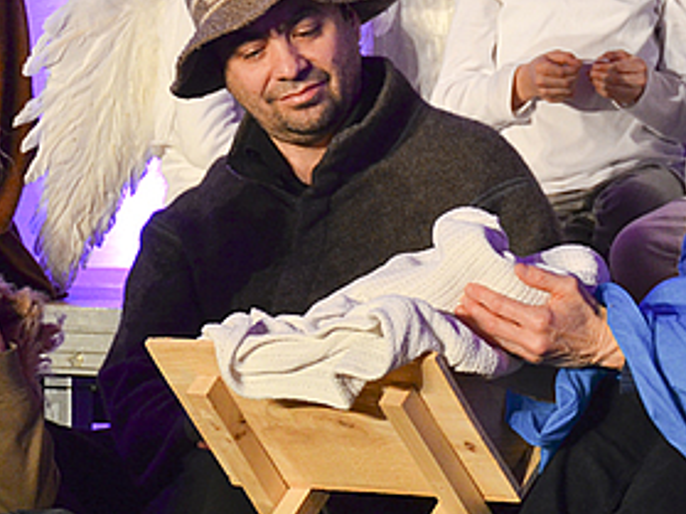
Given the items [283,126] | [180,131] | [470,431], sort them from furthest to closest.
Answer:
1. [180,131]
2. [283,126]
3. [470,431]

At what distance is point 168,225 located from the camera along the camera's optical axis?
640 cm

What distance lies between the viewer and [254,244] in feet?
20.8

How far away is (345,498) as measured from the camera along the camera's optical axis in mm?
5876

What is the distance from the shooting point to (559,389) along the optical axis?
535cm

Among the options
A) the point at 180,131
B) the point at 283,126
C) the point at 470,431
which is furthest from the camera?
the point at 180,131

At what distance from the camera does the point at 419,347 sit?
16.8 ft

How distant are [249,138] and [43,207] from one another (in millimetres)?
1889

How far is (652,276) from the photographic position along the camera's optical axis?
250 inches

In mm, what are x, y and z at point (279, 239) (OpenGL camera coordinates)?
(-99, 27, -6326)

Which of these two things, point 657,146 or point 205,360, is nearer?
point 205,360

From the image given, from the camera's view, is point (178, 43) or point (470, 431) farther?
point (178, 43)

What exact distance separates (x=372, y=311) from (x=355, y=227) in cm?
112

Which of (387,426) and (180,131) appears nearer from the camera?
(387,426)

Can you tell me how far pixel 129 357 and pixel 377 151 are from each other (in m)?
0.50

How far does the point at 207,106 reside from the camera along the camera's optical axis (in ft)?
25.4

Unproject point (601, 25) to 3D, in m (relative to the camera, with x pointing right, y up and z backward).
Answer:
(0.47, 0.42, -7.36)

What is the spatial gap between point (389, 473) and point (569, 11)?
2.17 meters

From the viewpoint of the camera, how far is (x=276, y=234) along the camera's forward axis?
6330 mm

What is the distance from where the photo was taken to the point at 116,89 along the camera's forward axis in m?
8.13

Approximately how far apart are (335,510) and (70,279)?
2.54 meters

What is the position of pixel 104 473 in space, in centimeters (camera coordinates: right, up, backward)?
(-37, -33, -627)

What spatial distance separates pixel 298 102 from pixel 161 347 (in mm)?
825
